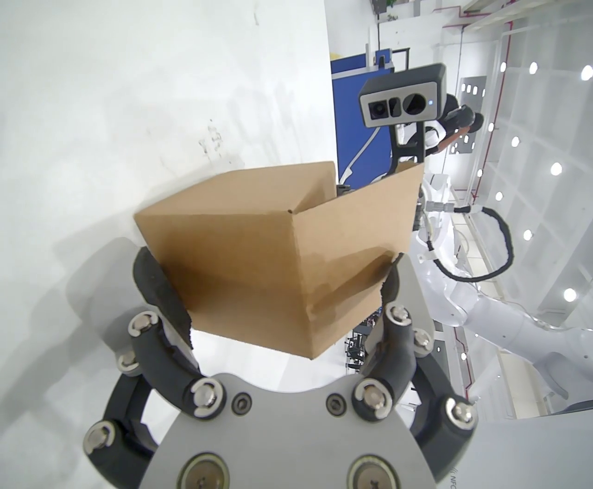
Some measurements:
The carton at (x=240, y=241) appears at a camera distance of 85 millimetres.
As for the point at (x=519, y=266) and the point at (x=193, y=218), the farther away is the point at (x=519, y=266).
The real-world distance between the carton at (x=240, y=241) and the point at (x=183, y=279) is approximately 47 millimetres.
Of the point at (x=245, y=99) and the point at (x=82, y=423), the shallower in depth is the point at (x=82, y=423).
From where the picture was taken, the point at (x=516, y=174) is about 5327 millimetres away.
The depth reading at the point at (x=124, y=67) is 93 millimetres.
